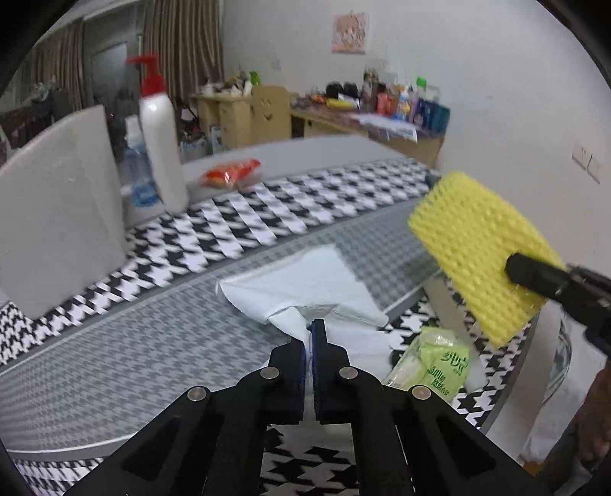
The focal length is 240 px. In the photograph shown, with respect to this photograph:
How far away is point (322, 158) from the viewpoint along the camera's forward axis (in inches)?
15.23

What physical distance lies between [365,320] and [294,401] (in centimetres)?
9.4

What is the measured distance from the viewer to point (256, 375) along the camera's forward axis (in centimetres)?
7.9

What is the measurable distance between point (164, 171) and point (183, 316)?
0.161 meters

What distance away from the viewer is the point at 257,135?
1127 millimetres

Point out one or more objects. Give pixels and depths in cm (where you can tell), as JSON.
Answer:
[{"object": "green tissue pack", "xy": [435, 363], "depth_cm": 11.0}, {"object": "white cloth", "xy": [306, 279]}, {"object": "yellow foam net sleeve", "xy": [481, 248]}]

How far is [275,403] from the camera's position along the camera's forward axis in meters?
0.069

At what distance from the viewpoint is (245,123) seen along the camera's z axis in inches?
56.88

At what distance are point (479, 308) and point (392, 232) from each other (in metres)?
0.153

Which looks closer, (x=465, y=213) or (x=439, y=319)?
(x=465, y=213)

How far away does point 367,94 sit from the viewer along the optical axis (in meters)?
0.912

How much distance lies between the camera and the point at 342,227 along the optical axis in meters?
0.246

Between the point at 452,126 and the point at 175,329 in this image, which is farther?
the point at 452,126

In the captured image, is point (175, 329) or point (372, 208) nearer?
point (175, 329)

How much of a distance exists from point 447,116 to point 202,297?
46.22 inches

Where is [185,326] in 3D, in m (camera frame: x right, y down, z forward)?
(-0.091, 0.045, 0.154)

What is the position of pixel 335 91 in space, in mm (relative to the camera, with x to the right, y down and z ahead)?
(150, -930, 996)

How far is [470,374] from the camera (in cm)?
12.8
